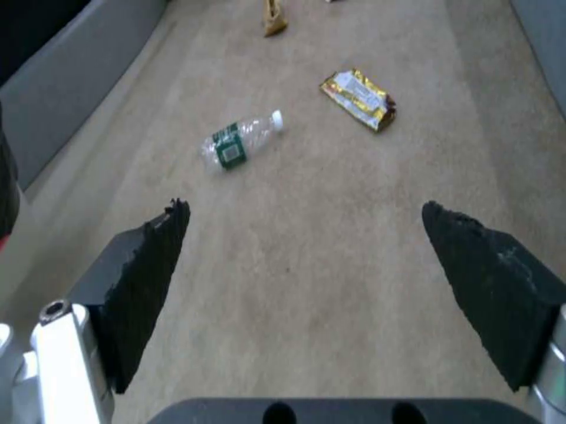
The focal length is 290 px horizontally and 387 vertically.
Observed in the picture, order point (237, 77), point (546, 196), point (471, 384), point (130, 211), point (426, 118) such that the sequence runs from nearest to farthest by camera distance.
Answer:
point (471, 384), point (546, 196), point (426, 118), point (130, 211), point (237, 77)

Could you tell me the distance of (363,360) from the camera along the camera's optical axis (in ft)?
1.159

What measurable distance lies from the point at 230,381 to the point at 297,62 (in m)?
0.598

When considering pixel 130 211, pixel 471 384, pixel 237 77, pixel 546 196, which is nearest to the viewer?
pixel 471 384

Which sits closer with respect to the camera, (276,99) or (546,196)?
(546,196)

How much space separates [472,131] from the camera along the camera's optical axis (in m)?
0.472

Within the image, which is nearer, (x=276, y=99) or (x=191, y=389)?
(x=191, y=389)

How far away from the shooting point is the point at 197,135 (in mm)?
719

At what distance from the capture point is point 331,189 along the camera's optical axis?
0.503 metres

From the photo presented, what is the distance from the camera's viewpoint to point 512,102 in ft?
1.562

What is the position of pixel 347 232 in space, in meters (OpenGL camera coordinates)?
(0.100, -0.022, -0.449)

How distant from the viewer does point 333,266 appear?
42.8 cm

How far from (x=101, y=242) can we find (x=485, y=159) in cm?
73.5

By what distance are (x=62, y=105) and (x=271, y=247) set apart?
85.0cm

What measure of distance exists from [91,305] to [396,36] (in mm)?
753

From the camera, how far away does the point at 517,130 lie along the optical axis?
0.448m

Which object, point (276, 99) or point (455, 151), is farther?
point (276, 99)

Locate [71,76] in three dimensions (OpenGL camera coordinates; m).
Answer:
(-0.681, 0.333, -0.915)

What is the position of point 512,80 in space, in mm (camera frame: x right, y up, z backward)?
(401, 175, -498)

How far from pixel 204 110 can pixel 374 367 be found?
2.093ft

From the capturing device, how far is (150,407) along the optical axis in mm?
405

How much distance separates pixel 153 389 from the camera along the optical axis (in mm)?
417

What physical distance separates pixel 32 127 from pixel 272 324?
0.893 m
